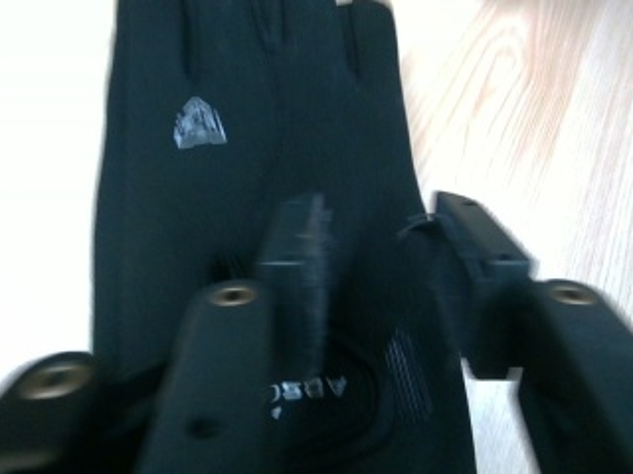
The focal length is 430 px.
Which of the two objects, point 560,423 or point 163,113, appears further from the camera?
point 163,113

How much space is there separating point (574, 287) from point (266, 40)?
14.9 cm

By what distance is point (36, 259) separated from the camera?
141mm

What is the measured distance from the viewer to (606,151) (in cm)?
17.7

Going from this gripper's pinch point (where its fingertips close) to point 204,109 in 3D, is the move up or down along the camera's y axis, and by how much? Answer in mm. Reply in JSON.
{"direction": "up", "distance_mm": 43}

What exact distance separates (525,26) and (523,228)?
11.0 cm

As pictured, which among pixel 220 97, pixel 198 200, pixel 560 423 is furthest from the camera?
pixel 220 97

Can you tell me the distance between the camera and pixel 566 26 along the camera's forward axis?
8.03 inches

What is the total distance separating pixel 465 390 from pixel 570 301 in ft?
0.224

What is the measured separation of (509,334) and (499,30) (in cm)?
17.4

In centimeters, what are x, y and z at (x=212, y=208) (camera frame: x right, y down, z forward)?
(-3.4, -0.9, 14.4)

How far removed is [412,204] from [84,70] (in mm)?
134

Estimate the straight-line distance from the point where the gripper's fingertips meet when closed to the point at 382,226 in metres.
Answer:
0.041

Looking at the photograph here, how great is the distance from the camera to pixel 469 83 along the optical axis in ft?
0.603

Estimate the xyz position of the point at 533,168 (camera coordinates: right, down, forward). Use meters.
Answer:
(0.089, -0.028, 0.170)

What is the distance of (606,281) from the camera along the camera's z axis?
155 mm

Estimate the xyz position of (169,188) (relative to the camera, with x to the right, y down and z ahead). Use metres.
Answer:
(-0.048, -0.016, 0.144)

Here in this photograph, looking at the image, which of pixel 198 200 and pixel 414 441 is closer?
pixel 414 441

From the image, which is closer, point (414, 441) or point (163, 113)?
point (414, 441)

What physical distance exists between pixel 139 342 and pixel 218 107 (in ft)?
0.293

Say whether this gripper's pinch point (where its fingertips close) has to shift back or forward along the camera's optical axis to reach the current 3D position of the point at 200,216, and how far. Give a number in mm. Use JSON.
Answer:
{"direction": "forward", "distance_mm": 34}

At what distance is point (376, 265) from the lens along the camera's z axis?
13.9cm

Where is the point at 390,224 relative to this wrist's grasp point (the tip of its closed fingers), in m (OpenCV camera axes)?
(0.013, 0.000, 0.040)

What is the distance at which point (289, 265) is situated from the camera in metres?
0.079

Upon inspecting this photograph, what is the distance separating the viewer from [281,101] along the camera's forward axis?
16.5 centimetres

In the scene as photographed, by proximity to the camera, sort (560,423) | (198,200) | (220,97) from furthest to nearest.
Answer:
1. (220,97)
2. (198,200)
3. (560,423)

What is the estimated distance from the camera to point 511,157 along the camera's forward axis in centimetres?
17.1
